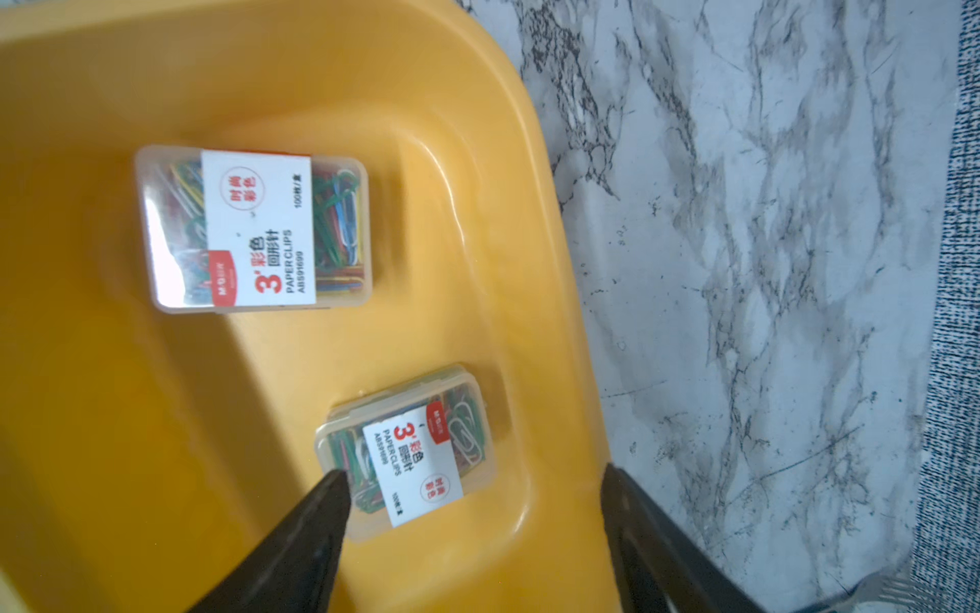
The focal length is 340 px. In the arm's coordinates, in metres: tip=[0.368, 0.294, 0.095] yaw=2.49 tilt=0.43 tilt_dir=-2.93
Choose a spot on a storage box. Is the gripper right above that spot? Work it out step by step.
Storage box: pixel (478, 212)
Going straight down, the gripper lands at: (446, 414)
Gap right in the image: about 0.018 m
Gap up in the image: about 0.077 m
Image right, in the arm's axes = (cos(yaw), sin(yaw)) = (cos(2.49), sin(2.49)) = (-0.795, 0.606)
Image up, in the arm's axes = (-sin(yaw), cos(yaw)) = (-0.606, -0.795)
Move = gap right * image right + gap up * image up = 0.018 * (-0.795, 0.606) + 0.077 * (-0.606, -0.795) = (-0.061, -0.050) m
Target = tip + move = (0.368, 0.294) + (-0.061, -0.050) = (0.307, 0.244) m
Length of the move = sqrt((-0.061)^2 + (-0.050)^2) = 0.079 m
Lined up (within 0.02 m)? 0.079 >= 0.02, so no
